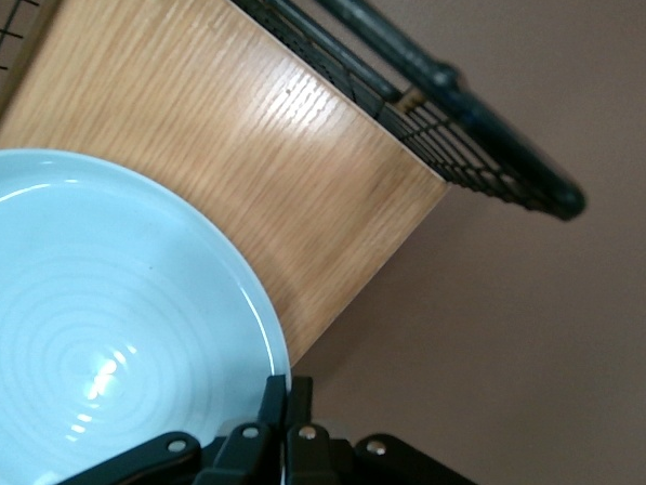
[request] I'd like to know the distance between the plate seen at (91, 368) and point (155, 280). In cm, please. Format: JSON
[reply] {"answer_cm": 5.0}
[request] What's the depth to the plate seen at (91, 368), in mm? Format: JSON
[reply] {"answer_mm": 170}
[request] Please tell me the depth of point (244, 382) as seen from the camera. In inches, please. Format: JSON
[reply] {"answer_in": 6.4}
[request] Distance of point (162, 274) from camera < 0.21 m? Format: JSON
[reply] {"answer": true}
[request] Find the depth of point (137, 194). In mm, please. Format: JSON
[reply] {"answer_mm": 153}
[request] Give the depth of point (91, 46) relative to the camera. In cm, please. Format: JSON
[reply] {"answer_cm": 15.4}
